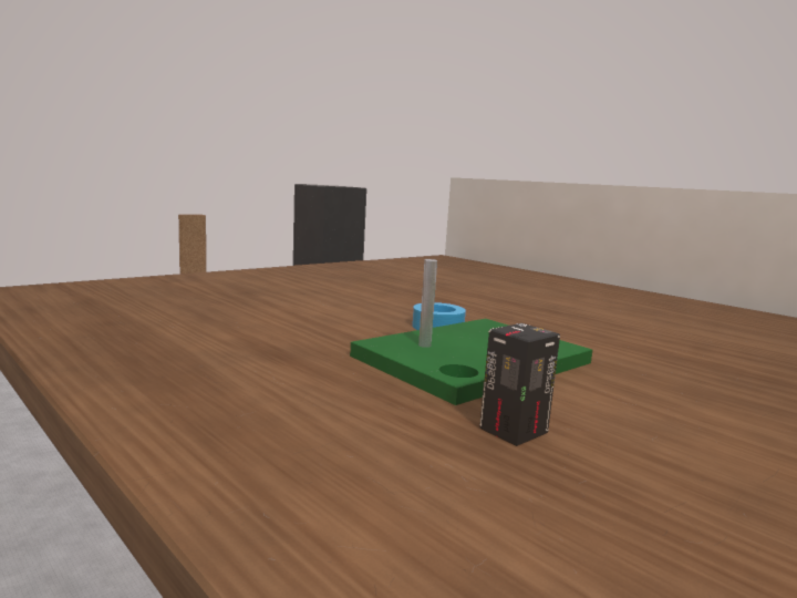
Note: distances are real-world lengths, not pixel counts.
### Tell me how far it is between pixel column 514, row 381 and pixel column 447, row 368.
9.8 cm.

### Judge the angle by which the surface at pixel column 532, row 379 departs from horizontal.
90 degrees.

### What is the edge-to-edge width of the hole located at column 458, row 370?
2.7 cm.

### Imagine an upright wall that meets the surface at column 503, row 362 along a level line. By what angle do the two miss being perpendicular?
90 degrees.

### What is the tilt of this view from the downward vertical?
78 degrees.

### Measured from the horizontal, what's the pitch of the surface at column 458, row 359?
1 degree.

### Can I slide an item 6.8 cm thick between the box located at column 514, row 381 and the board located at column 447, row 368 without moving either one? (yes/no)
No.

